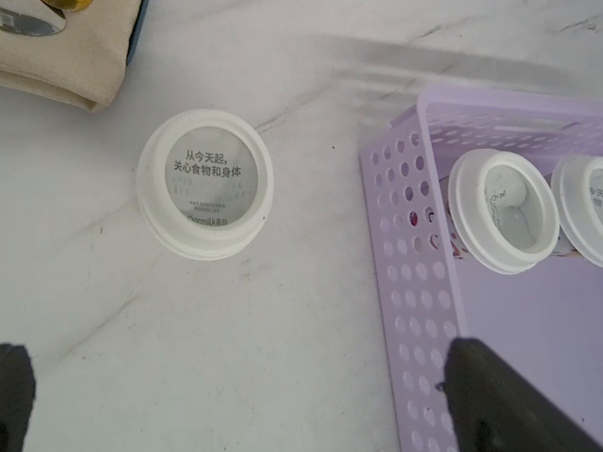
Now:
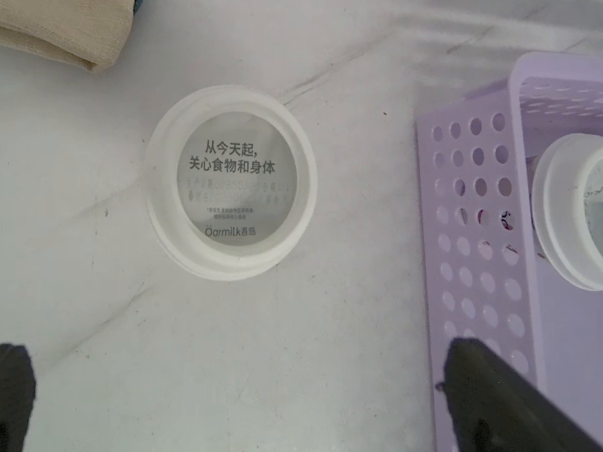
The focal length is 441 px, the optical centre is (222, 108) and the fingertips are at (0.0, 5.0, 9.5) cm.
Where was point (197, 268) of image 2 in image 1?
[182, 247]
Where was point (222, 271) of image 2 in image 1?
[202, 248]
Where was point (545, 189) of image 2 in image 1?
[457, 192]
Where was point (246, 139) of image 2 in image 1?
[218, 150]
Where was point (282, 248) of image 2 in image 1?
[249, 227]
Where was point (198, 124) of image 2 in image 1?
[180, 135]
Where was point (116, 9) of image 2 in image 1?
[112, 62]
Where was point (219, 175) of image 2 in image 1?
[197, 177]
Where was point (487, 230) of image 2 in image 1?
[417, 228]
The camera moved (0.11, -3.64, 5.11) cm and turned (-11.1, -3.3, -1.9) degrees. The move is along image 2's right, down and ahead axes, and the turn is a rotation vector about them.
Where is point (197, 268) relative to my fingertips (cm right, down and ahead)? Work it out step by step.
In image 1: (182, 247)
Lens distortion: small
Corrected for the turn = (182, 247) rotated by (11.1, 3.3, 1.9) degrees = (206, 156)
Parallax in y = 156 - 268 = -112 px
Pixels from centre = 156 - 108 = 48 px
Depth = (focal length * move down - pixels from centre * move ahead) / parallax = (441 * (-3.64) - 48 * 5.11) / (-112) = (-1605.24 - 245.28) / (-112) = -1850.52 / (-112) = 16.5 cm
Right of the camera ~ -1.0 cm
Down from the camera ~ 5.6 cm
Offset = (right, down, depth) - fingertips = (-1.0, 5.6, 16.5) - (0.0, 5.0, 9.5) = (-1.0, 0.6, 7.0) cm
Between the fingers? no
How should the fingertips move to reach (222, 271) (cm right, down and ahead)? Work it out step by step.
In image 1: (202, 248)
Lens distortion: small
Corrected for the turn = (202, 248) rotated by (11.1, 3.3, 1.9) degrees = (225, 158)
Parallax in y = 158 - 271 = -113 px
Pixels from centre = 158 - 108 = 50 px
Depth = (focal length * move down - pixels from centre * move ahead) / parallax = (441 * (-3.64) - 50 * 5.11) / (-113) = (-1605.24 - 255.5) / (-113) = -1860.74 / (-113) = 16.5 cm
Right of the camera ~ 0.0 cm
Down from the camera ~ 5.7 cm
Offset = (right, down, depth) - fingertips = (0.0, 5.7, 16.5) - (0.0, 5.0, 9.5) = (0.0, 0.7, 7.0) cm
Between the fingers? no
